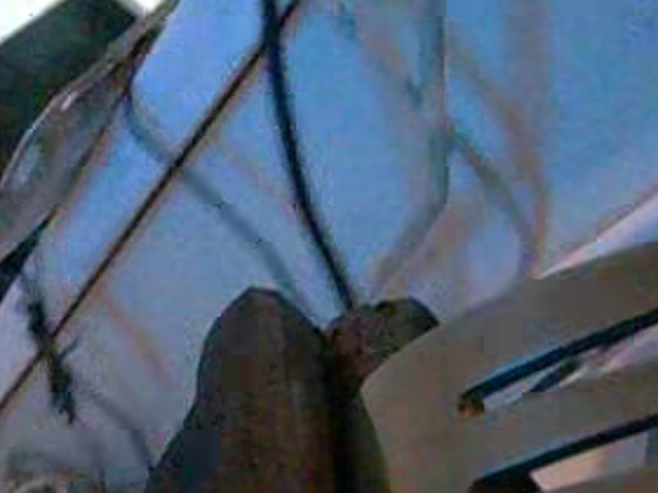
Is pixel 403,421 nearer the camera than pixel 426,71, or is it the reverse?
Pixel 403,421.

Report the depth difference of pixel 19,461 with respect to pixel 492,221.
About 311 millimetres.

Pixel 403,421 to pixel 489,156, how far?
About 334 millimetres.

